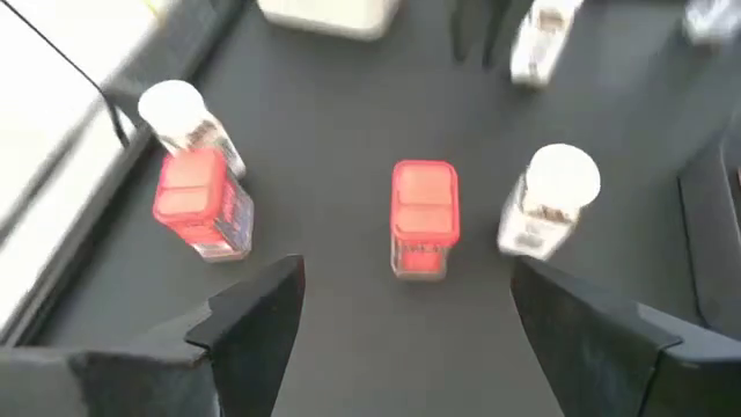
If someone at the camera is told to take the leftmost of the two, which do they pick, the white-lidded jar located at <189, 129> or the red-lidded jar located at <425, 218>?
the white-lidded jar

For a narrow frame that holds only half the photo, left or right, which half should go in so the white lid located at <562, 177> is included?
right

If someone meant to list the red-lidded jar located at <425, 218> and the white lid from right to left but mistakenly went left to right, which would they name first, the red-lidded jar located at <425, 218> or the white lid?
the red-lidded jar

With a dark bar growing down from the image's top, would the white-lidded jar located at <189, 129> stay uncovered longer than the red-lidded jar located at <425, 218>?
no

